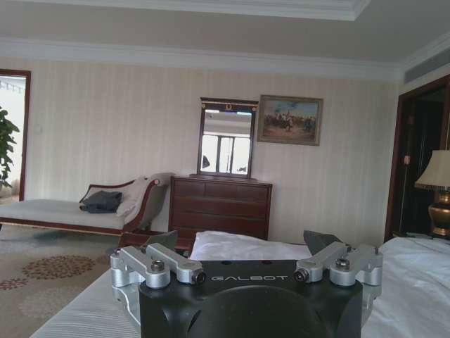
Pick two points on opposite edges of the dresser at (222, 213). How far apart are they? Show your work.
True size ≈ 112.9 cm
Opposite edges: (170, 210), (269, 216)
Size in the image = √((269 - 170)² + (216 - 210)²) = 99 px
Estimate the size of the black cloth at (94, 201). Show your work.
True size ≈ 42.3 cm
Opposite edges: (81, 201), (120, 201)
Size in the image = 120 - 81 = 39 px
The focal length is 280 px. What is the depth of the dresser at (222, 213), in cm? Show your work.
Depth = focal length · true size / size in the image = 280 · 112.9 / 99 = 319.3 cm
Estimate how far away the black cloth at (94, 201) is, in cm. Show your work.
Depth = focal length · true size / size in the image = 280 · 42.3 / 39 = 303.7 cm
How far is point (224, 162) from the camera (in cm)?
357.0
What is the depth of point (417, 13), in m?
2.41
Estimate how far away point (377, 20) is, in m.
2.55
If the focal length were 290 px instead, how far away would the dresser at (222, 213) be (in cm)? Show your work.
Depth = focal length · true size / size in the image = 290 · 112.9 / 99 = 330.7 cm
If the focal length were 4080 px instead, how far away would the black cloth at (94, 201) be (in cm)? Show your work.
Depth = focal length · true size / size in the image = 4080 · 42.3 / 39 = 4425.2 cm
